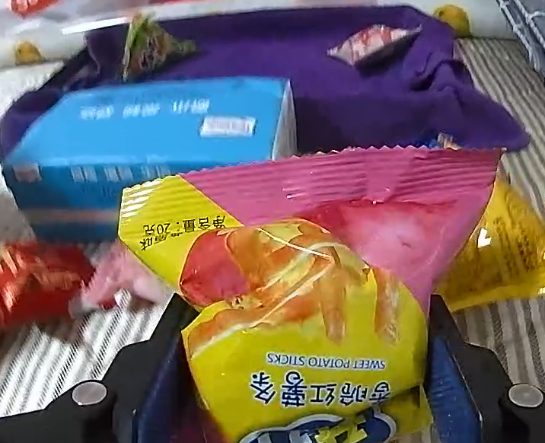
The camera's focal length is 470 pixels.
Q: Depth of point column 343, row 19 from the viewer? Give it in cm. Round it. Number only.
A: 43
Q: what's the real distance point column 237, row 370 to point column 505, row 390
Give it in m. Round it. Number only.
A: 0.05
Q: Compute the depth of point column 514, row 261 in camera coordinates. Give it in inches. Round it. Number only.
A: 6
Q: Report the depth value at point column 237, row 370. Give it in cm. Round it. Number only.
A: 9
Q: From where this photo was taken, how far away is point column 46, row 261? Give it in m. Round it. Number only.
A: 0.21
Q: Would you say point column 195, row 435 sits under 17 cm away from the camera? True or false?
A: true
